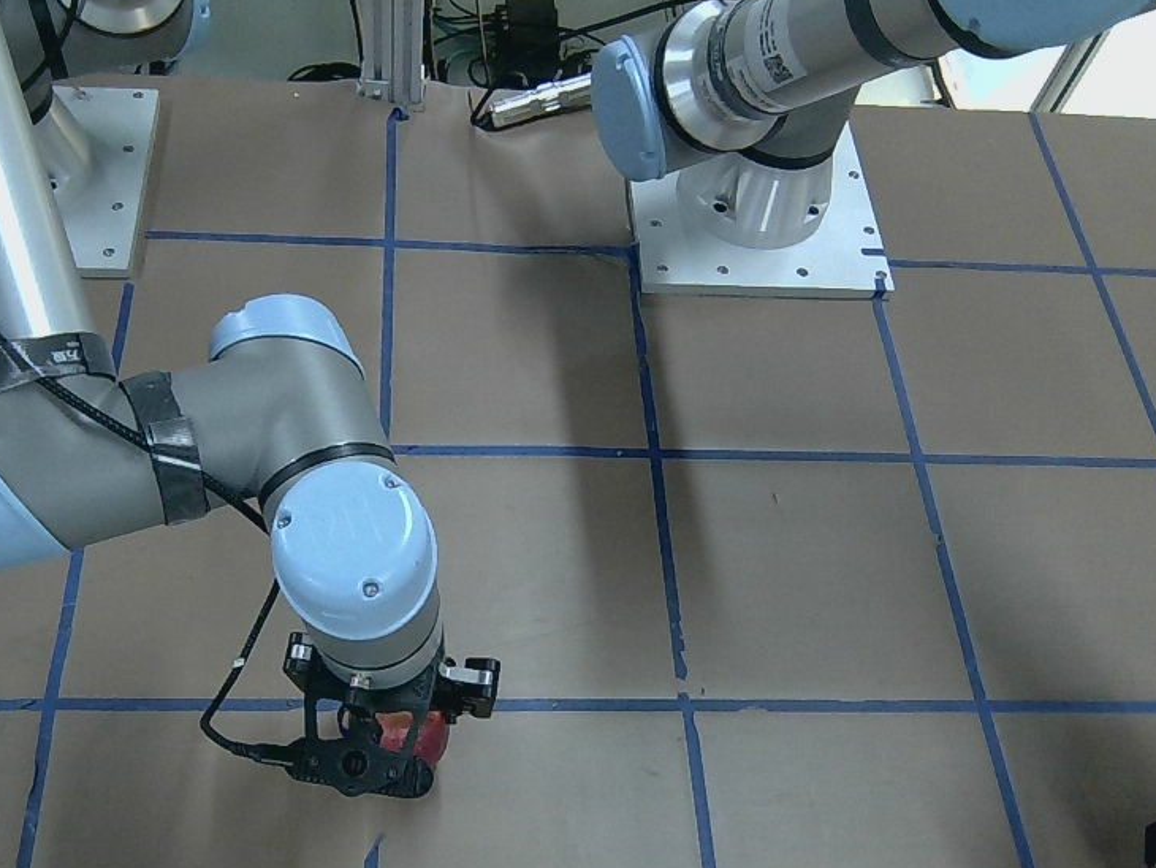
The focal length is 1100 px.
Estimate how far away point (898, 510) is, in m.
0.96
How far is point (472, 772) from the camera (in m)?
0.83
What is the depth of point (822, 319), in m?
1.08
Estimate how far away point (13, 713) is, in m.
0.84
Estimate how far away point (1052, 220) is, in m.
1.15
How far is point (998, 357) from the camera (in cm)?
105.4
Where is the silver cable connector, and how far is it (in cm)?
(537, 102), 117.1 cm
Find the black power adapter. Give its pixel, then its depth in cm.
(524, 35), 223.6 cm
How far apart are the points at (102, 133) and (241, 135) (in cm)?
14.0
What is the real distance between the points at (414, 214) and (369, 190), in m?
0.05
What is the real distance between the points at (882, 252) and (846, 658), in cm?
45.4
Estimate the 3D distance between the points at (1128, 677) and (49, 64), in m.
1.04
